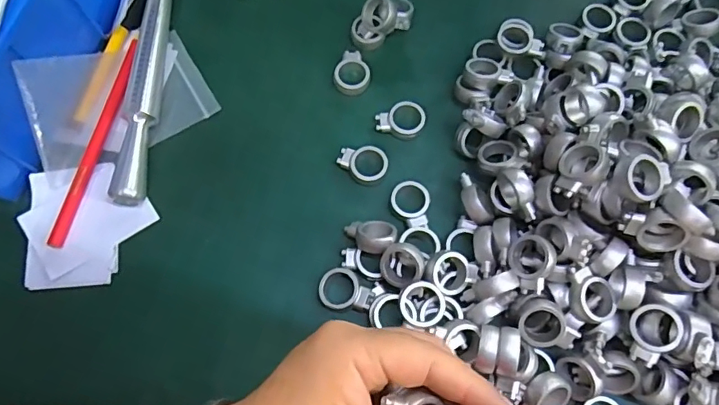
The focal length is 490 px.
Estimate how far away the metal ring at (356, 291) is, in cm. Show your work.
Endpoints: (317, 293), (373, 293)
Actual span ≈ 3.4 cm
Apparent span = 373 - 317 = 56 px
Distance from the camera = focal length · actual span / apparent span = 490 · 3.4 / 56 = 29.8 cm
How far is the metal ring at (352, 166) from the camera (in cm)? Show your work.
Endpoints: (336, 163), (389, 163)
Actual span ≈ 3.6 cm
Apparent span = 389 - 336 = 53 px
Distance from the camera = focal length · actual span / apparent span = 490 · 3.6 / 53 = 33.3 cm
